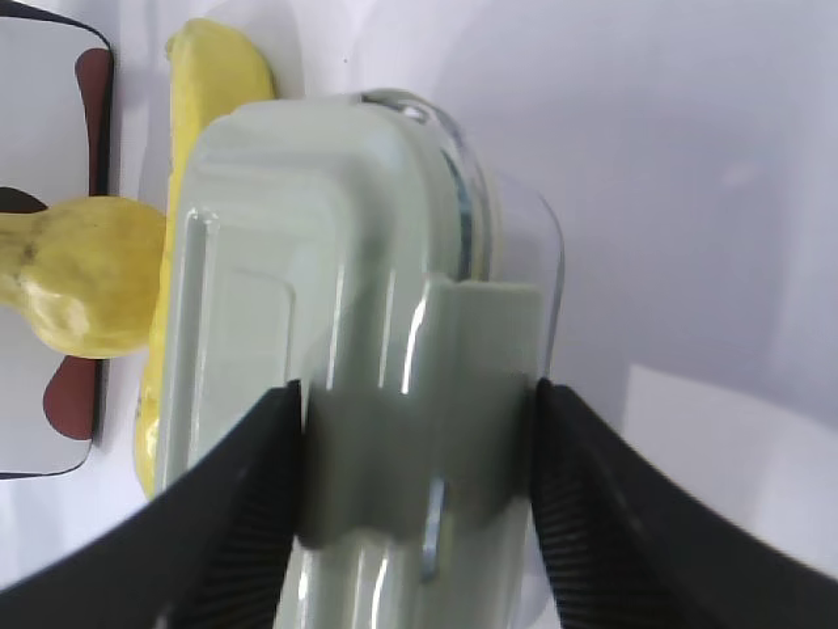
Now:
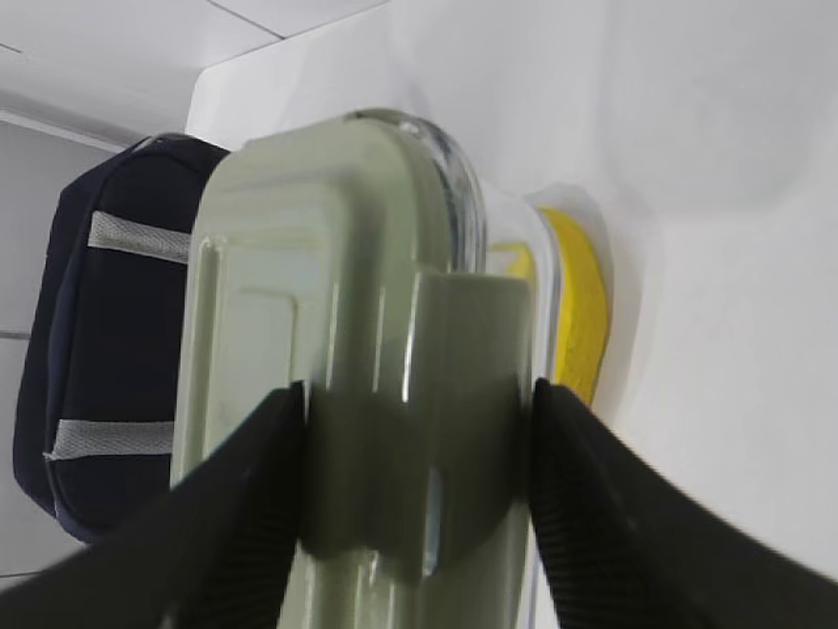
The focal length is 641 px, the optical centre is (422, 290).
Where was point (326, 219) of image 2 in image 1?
moved
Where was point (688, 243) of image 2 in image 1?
[385, 86]
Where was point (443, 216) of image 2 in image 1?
moved
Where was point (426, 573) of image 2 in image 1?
moved
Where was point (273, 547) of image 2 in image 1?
on the gripper
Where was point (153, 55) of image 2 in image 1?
out of view
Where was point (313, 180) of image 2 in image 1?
moved
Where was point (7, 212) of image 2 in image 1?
out of view
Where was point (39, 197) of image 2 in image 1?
out of view
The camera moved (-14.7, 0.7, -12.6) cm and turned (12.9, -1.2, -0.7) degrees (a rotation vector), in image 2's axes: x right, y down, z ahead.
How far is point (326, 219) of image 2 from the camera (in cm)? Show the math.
Same point in image 1: it moved, so can't triangulate
Depth ≈ 12.2 cm
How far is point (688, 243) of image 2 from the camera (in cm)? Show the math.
Same point in image 1: (385, 86)
Lens distortion: small
With the camera's turn undone = (385, 86) rotated by (-12.9, 1.2, 0.7) degrees = (401, 236)
Disparity in x = 401 - 688 = -287 px
Pixels from centre = 401 - 422 = -21 px
Depth = (focal length × move right - pixels from centre × move ahead) / disparity = (641 × (-14.7) - (-21) × (-12.6)) / (-287) = (-9422.7 - 264.6) / (-287) = -9687.3 / (-287) = 33.8 cm
